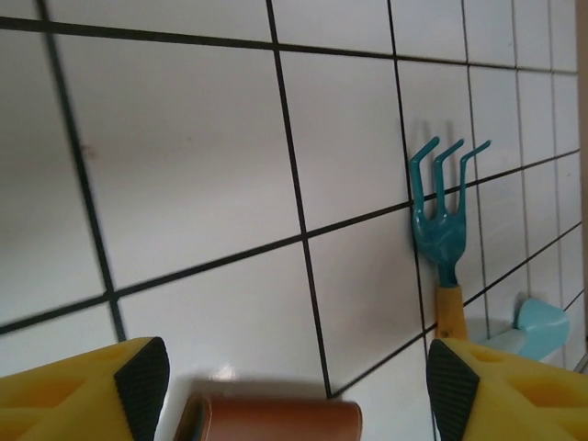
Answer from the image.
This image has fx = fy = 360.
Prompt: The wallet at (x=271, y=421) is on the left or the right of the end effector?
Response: Looks like left.

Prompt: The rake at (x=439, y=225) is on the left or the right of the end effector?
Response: Looks like right.

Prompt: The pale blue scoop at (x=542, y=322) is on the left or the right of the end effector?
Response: Looks like right.

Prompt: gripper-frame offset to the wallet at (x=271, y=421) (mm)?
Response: The TCP reaches the wallet at (x=271, y=421) after a tool-frame translation of 11 millimeters to the left, 87 millimeters down and 42 millimeters forward.

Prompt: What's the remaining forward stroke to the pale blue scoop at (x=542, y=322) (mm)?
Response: About 223 millimeters, forward only.

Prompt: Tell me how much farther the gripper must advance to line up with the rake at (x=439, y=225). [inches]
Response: 6.7 inches more.

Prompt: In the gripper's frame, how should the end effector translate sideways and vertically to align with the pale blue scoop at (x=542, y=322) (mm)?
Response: Move 258 millimeters to the right and 187 millimeters down.

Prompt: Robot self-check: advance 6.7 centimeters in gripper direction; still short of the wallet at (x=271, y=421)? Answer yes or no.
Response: no

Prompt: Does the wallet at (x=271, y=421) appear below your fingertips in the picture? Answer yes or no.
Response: Yes.

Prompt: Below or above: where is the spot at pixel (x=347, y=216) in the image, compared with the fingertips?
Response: In the image, the spot at pixel (x=347, y=216) is above the fingertips.

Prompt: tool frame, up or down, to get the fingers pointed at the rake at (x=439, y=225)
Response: In the gripper's frame, the vertical direction toward the rake at (x=439, y=225) is down.

